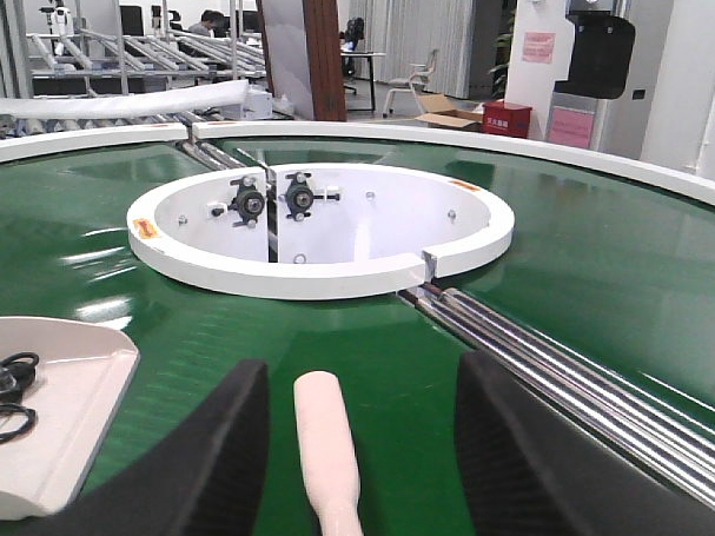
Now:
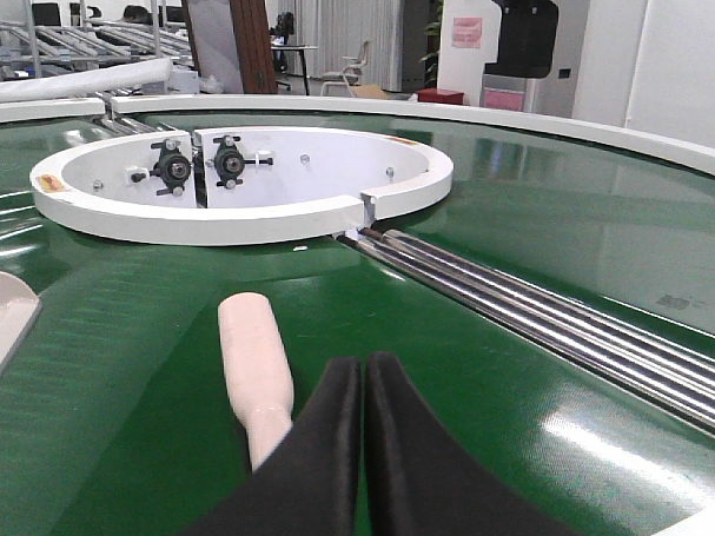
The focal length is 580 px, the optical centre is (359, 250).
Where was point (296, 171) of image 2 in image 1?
[361, 206]
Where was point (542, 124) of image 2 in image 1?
[608, 164]
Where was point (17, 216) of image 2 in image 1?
[113, 256]
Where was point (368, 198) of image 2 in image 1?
[429, 256]
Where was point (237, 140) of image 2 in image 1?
[308, 177]
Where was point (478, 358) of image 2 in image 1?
hidden
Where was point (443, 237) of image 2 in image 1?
[500, 297]
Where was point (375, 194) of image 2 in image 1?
[436, 254]
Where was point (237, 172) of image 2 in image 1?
[306, 206]
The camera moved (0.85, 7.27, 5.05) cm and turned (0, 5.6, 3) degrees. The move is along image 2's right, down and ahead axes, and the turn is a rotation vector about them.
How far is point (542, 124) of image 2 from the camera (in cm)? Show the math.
In image 1: (608, 164)
Lens distortion: small
With the camera's turn undone = (608, 164) rotated by (0, -5.6, -3) degrees = (539, 156)
Disparity in y = 156 - 124 = 32 px
Pixels from centre = 156 - 250 = -94 px
Depth = (focal length * move down - pixels from centre * move ahead) / disparity = (580 * 7.27 - (-94) * 5.05) / 32 = (4216.6 - (-474.7)) / 32 = 4691.3 / 32 = 146.6 cm
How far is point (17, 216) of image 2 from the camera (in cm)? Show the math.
In image 1: (113, 256)
Lens distortion: small
With the camera's turn undone = (113, 256) rotated by (0, -5.6, -3) degrees = (44, 271)
Disparity in y = 271 - 216 = 55 px
Pixels from centre = 271 - 250 = 21 px
Depth = (focal length * move down - pixels from centre * move ahead) / disparity = (580 * 7.27 - 21 * 5.05) / 55 = (4216.6 - 106.05) / 55 = 4110.55 / 55 = 74.7 cm
